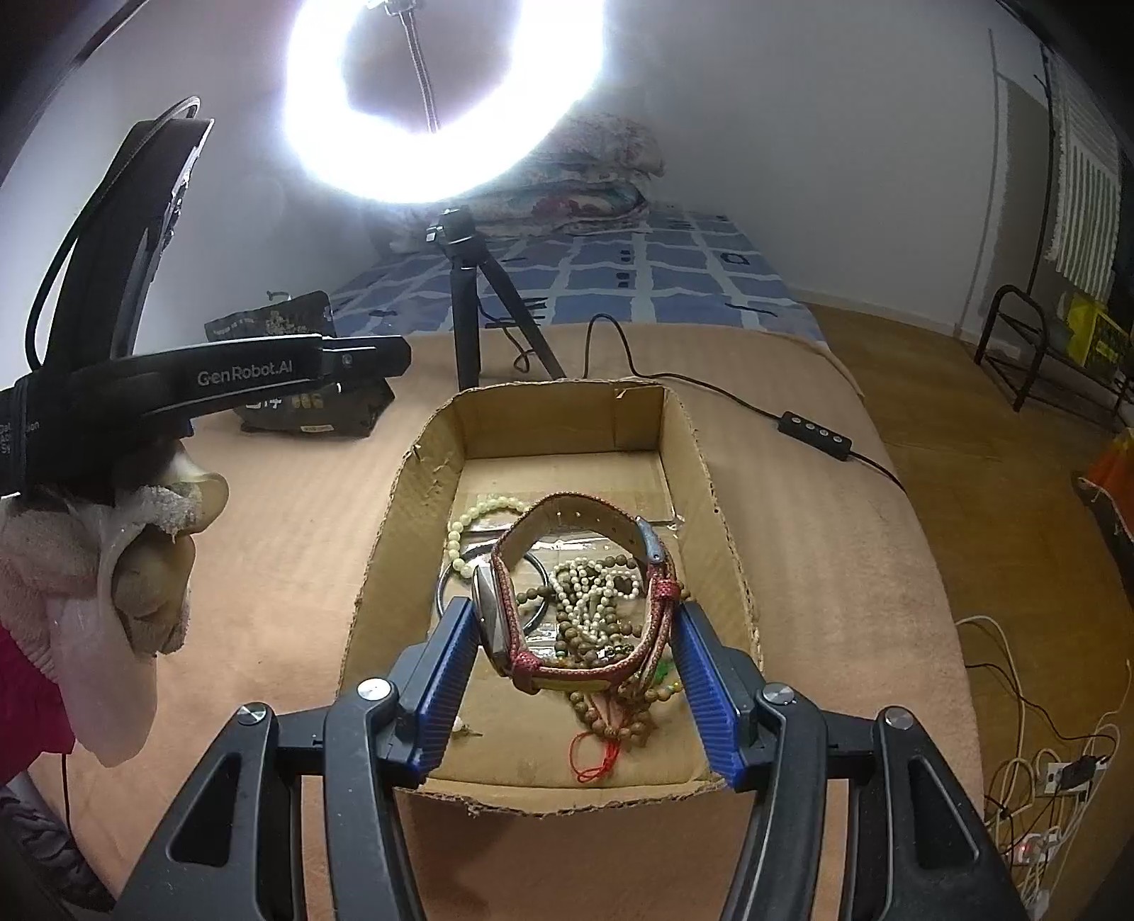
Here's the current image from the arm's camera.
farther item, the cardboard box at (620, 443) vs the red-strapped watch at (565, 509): the cardboard box
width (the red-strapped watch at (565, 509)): 55 millimetres
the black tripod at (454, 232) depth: 290 millimetres
